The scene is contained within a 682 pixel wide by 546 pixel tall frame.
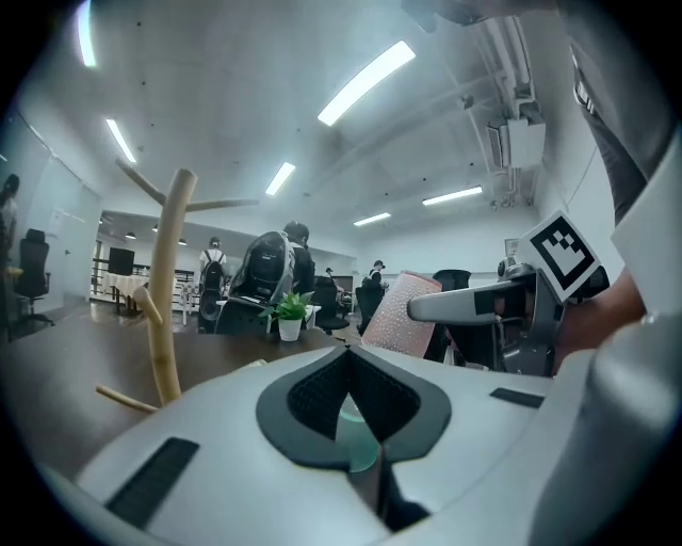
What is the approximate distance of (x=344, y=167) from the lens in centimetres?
312.8

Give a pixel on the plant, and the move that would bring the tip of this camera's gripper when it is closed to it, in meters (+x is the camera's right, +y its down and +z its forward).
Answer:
[289, 316], offset (-0.235, 0.146, 0.536)

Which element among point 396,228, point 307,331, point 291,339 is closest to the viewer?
point 291,339

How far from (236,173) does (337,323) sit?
167.18 inches

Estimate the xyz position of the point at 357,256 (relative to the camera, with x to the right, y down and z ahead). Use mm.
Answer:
(572, -493, 6325)

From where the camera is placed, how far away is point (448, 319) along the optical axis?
0.402 feet

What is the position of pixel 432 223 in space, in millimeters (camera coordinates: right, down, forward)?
(2624, -1343, 4313)

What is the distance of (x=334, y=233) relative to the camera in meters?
5.687

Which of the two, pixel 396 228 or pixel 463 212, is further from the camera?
pixel 396 228

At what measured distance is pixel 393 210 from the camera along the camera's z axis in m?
4.670

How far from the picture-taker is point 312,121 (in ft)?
6.969

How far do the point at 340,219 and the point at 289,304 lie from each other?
17.343 feet

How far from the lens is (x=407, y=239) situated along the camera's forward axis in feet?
15.967

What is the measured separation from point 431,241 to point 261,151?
484.2 centimetres

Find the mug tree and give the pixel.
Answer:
(166, 287)

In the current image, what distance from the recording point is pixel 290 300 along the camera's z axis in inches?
26.52

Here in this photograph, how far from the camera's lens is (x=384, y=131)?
2158 mm

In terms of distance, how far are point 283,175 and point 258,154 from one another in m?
1.209

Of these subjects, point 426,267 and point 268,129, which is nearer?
point 268,129
